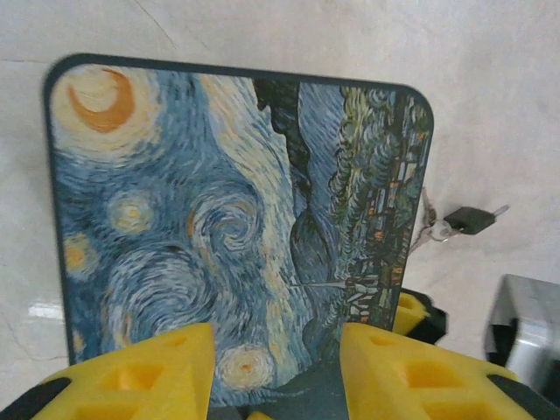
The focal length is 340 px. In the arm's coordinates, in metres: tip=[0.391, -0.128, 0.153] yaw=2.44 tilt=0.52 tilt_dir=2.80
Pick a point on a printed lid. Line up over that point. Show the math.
Printed lid: at (228, 227)
Spot straight below the gripper: (227, 281)
Error right in the picture ≈ 0.001 m
Error up in the picture ≈ 0.020 m
Picture right, in the arm's axes = (cos(yaw), sin(yaw)) = (cos(2.44), sin(2.44)) = (-0.764, 0.645)
Picture up, in the arm's axes = (-sin(yaw), cos(yaw)) = (-0.645, -0.764)
Move = error right × picture right + error up × picture up = 0.001 × (-0.764, 0.645) + 0.020 × (-0.645, -0.764) = (-0.014, -0.015) m
New position = tip + move = (0.391, -0.128) + (-0.014, -0.015) = (0.377, -0.143) m
Length of the move = √((-0.014)² + (-0.015)²) = 0.021 m
Already lined up (within 0.02 m)? 0.021 ≥ 0.02, so no
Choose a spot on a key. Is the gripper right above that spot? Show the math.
Key: at (468, 220)
Spot straight below the gripper: (227, 281)
Error right in the picture ≈ 0.246 m
Error up in the picture ≈ -0.033 m, after correcting for the viewing angle (in raw pixels, the point is above the landing spot)
Picture right, in the arm's axes = (cos(yaw), sin(yaw)) = (cos(2.44), sin(2.44)) = (-0.764, 0.645)
Picture up, in the arm's axes = (-sin(yaw), cos(yaw)) = (-0.645, -0.764)
Move = error right × picture right + error up × picture up = 0.246 × (-0.764, 0.645) + (-0.033) × (-0.645, -0.764) = (-0.167, 0.184) m
New position = tip + move = (0.391, -0.128) + (-0.167, 0.184) = (0.224, 0.056) m
Length of the move = √((-0.167)² + 0.184²) = 0.248 m
Lined up (within 0.02 m)? 0.248 ≥ 0.02, so no
